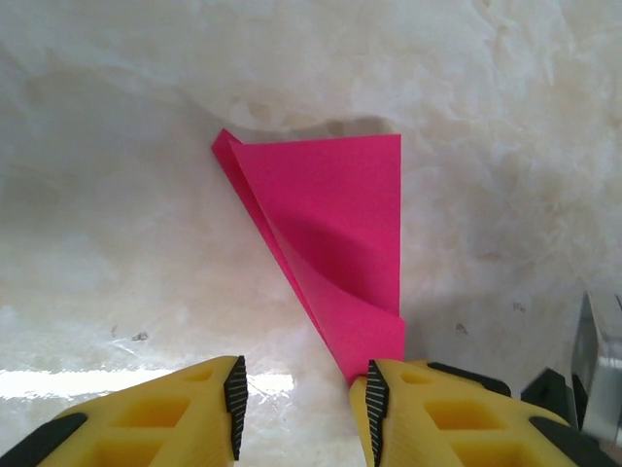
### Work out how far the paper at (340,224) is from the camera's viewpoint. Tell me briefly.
Looks like 6.9 in.

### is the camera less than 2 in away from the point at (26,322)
No

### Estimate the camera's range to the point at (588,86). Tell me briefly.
It's 9.9 in away.

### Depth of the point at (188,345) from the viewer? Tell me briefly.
The depth is 6.3 in.

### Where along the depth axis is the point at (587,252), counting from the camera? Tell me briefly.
11.0 in from the camera.

